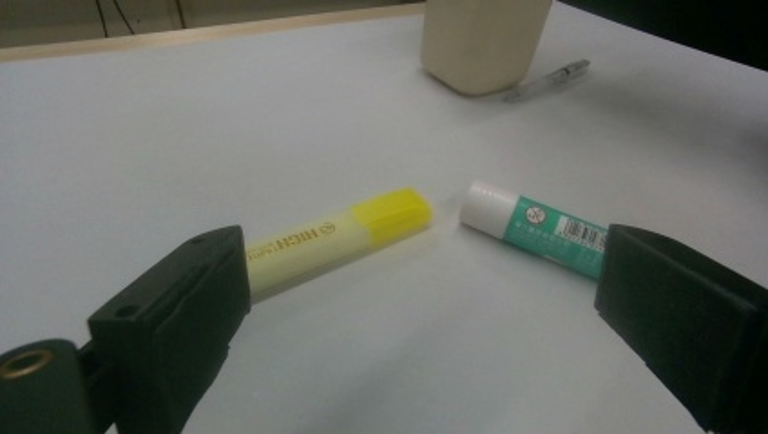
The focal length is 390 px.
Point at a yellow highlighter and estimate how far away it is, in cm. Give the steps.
Location: (379, 221)
Edges: (324, 218), (343, 259)
Apparent span = √((343 - 324)² + (259 - 218)²) = 45 px
True span ≈ 2.2 cm
Depth = focal length · true span / apparent span = 390 · 2.2 / 45 = 19.1 cm
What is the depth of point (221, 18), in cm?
137.3
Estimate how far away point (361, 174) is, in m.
0.248
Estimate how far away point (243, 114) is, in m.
0.286
